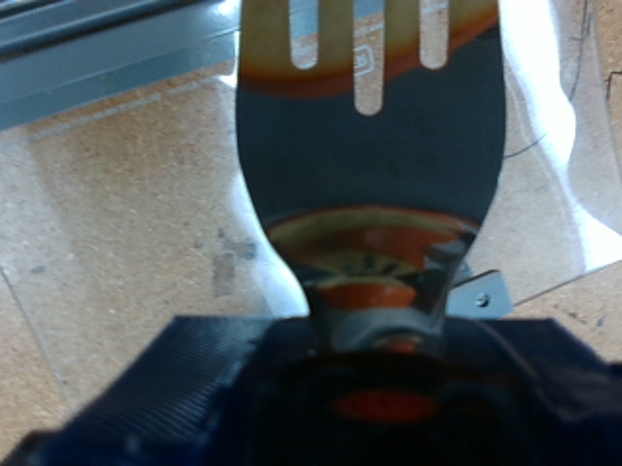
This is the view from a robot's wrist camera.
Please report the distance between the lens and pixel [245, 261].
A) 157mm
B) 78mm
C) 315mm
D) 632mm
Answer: C
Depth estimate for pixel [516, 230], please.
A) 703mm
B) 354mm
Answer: B
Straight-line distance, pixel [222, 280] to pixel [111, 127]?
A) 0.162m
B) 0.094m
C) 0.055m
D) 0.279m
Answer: B
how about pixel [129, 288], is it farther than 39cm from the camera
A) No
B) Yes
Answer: A
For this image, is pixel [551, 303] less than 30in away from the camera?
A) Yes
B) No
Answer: A
